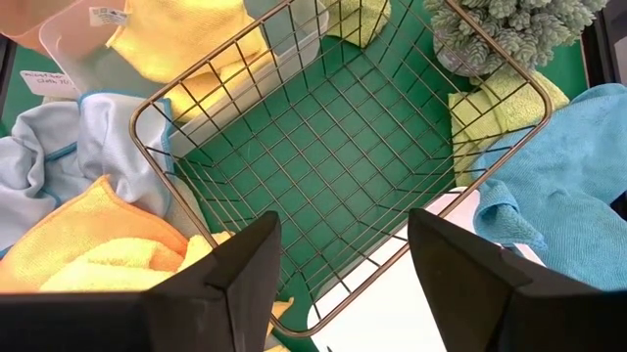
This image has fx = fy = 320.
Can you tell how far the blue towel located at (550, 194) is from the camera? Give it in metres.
Roughly 0.328m from the viewpoint.
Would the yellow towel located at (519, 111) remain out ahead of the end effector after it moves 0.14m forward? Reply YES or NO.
YES
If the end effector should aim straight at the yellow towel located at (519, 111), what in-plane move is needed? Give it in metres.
That's 0.215m right and 0.001m up.
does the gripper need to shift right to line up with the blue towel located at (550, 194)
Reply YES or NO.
YES
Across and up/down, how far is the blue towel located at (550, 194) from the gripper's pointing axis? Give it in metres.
Shift 0.237m right and 0.077m down.
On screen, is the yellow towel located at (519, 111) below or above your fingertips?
The yellow towel located at (519, 111) appears above the fingertips in the image.
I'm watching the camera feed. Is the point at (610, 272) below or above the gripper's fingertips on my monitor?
In the picture, the point at (610, 272) is below the gripper's fingertips.
